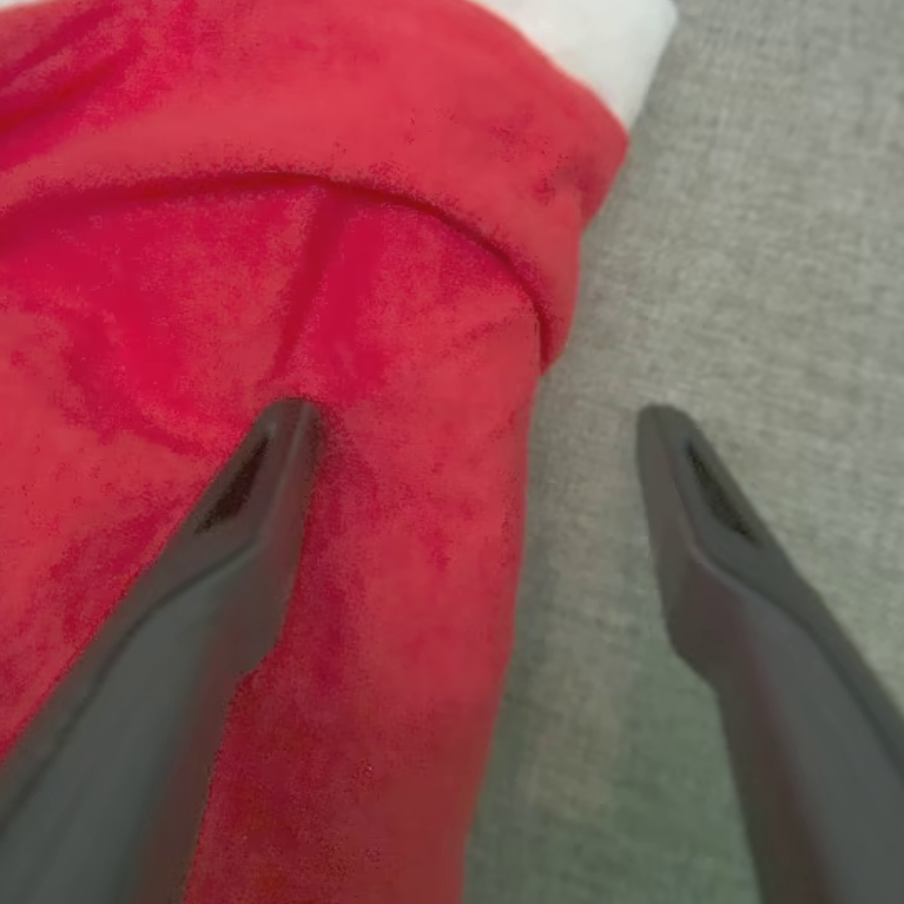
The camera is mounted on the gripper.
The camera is 11.2 centimeters above the tabletop.
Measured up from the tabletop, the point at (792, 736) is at 3.9 centimeters.
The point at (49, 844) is 5.2 centimeters above the tabletop.
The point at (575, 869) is 0.0 centimeters above the tabletop.
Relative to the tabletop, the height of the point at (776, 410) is 0.0 centimeters.
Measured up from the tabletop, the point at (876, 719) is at 3.9 centimeters.
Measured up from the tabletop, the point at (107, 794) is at 4.9 centimeters.
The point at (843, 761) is 4.1 centimeters above the tabletop.
